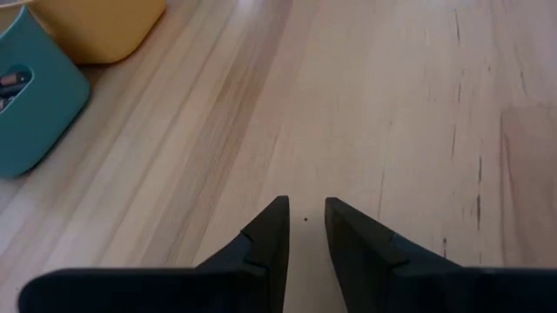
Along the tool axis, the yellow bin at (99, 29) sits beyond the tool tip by 120 millimeters.
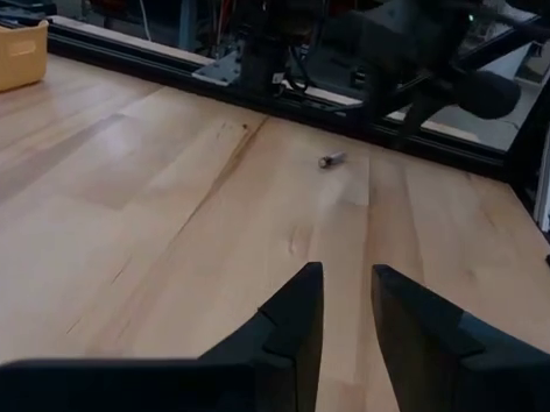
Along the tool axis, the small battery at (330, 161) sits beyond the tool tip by 310 millimeters.
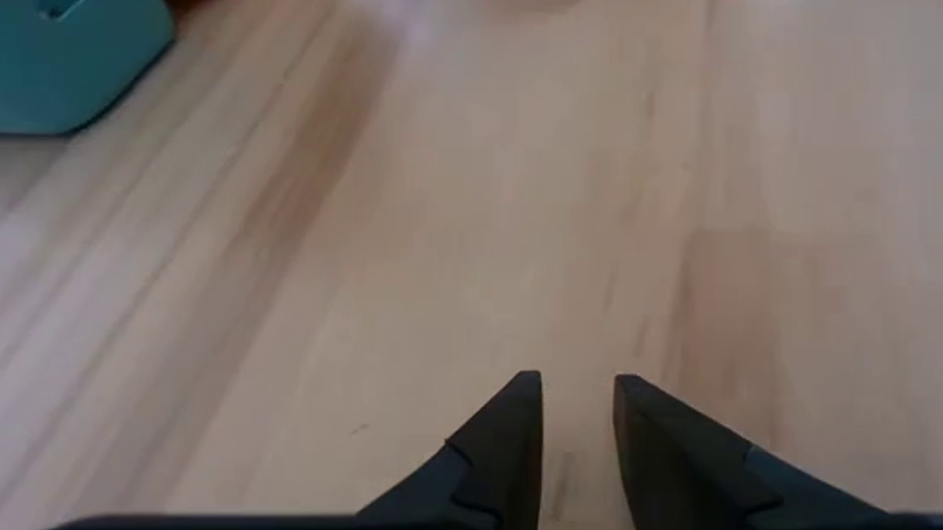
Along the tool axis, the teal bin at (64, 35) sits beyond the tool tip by 151 millimeters.
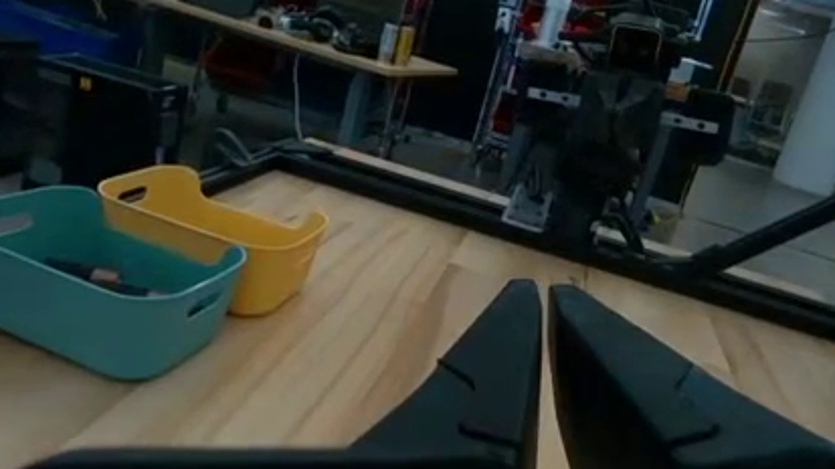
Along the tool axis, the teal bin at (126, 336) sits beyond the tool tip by 211 millimeters.
